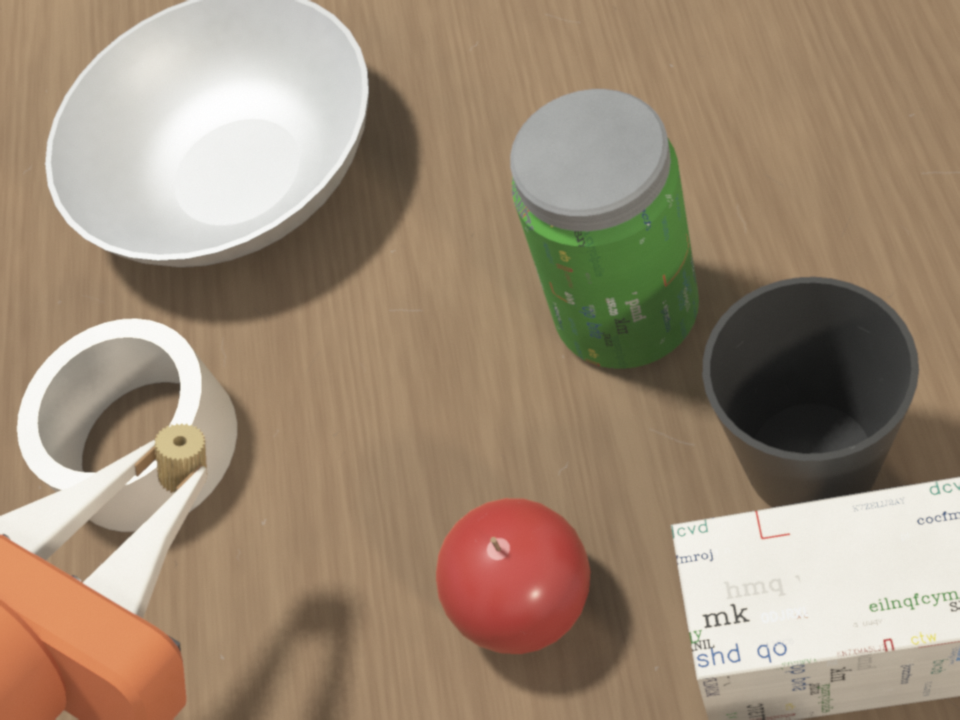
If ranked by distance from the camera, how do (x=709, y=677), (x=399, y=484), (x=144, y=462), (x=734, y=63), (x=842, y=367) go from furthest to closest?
1. (x=734, y=63)
2. (x=399, y=484)
3. (x=842, y=367)
4. (x=144, y=462)
5. (x=709, y=677)

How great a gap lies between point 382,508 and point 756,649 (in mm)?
218

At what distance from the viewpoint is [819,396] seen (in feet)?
2.094

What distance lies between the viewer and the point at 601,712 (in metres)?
0.598

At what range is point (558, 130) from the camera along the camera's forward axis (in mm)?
592

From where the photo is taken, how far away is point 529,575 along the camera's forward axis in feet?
1.881

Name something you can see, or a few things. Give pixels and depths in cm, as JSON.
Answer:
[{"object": "cup", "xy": [810, 386], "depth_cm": 63.4}]

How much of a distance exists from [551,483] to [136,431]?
8.94 inches

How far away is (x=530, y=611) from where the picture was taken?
574 mm

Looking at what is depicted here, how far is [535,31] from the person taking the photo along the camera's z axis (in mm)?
804

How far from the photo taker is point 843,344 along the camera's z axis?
0.602 metres

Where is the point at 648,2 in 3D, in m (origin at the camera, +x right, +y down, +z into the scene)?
(0.098, -0.207, 0.796)

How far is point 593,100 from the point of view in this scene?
1.954ft

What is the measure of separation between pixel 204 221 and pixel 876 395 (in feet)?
1.272

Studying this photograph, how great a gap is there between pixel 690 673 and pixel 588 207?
0.208 m

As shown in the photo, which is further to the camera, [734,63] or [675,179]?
[734,63]

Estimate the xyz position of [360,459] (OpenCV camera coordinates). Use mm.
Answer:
(-60, 50, 687)

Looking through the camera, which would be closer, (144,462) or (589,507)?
(144,462)
